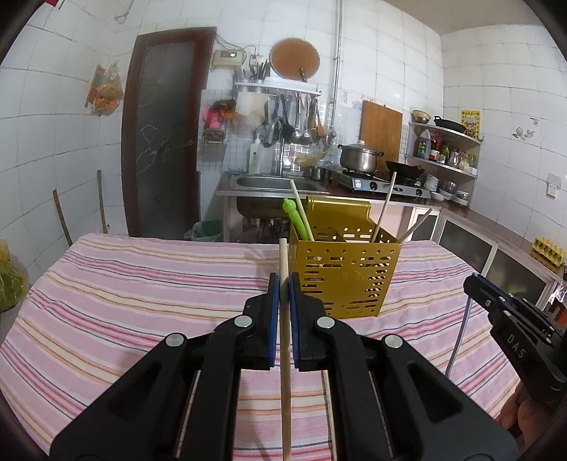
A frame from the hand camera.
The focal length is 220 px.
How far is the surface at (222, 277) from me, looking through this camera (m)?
Around 0.370 m
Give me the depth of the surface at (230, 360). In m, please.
Around 0.055 m
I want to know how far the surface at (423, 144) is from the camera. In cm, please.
Around 155.2 cm
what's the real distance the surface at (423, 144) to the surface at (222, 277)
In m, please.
Around 1.968 m
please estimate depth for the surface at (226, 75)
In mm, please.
Around 1218 mm
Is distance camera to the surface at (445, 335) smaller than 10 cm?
No
